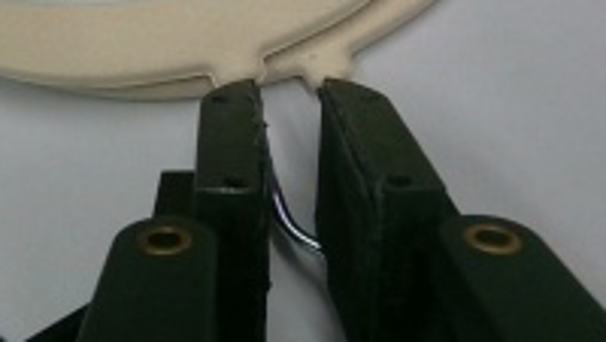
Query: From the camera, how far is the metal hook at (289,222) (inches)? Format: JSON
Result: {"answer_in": 3.7}
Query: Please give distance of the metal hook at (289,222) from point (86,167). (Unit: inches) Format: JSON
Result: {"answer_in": 1.4}
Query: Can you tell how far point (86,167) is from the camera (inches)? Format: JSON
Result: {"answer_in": 4.1}
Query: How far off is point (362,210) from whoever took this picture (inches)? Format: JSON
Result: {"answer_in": 3.0}
